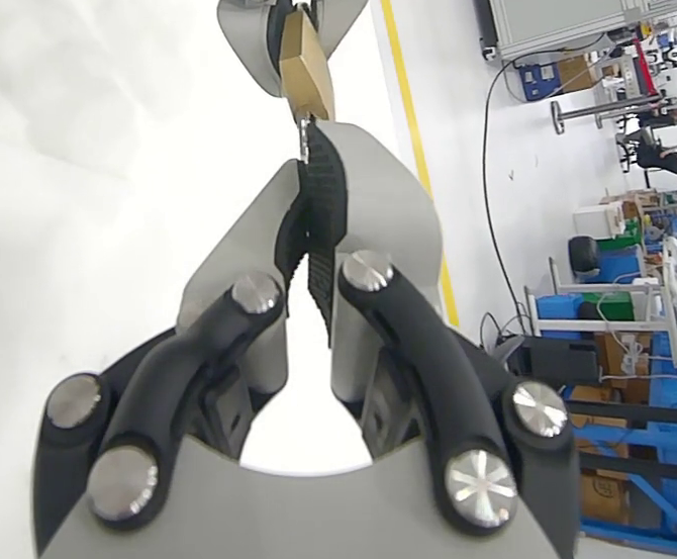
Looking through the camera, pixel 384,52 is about 6 ft away.
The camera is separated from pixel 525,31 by 9 ft.
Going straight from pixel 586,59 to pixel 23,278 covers 13 ft.
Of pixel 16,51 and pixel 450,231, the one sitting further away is pixel 450,231.
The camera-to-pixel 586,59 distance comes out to 11 ft.
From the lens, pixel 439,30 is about 8 ft away.
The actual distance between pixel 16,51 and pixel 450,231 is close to 7 ft.
